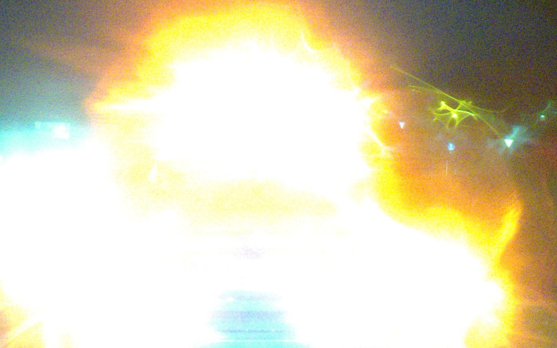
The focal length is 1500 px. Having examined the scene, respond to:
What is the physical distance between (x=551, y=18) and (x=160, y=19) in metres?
47.0

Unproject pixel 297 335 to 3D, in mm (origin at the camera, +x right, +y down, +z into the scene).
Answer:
(82, 683, 6376)

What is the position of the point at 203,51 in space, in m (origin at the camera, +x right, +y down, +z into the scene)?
(-0.32, -0.52, 6.38)

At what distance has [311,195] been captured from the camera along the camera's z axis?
641cm

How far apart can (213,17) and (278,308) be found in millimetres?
1267

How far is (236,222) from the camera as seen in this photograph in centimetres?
642

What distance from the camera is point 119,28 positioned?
6.48 meters

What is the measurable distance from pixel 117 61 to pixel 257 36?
0.61 m

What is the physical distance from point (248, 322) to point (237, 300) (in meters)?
0.10

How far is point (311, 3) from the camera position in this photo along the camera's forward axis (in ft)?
21.0

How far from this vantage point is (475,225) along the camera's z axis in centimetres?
640

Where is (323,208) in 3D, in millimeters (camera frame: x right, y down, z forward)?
(192, 146, 6405)

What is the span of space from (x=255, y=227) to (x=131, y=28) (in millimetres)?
1016

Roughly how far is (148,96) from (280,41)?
64 cm

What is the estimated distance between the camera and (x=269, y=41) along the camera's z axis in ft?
20.9

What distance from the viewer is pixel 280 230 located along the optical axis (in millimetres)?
6406

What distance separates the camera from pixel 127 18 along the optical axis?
6352 millimetres

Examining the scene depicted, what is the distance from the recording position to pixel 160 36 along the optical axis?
6419mm
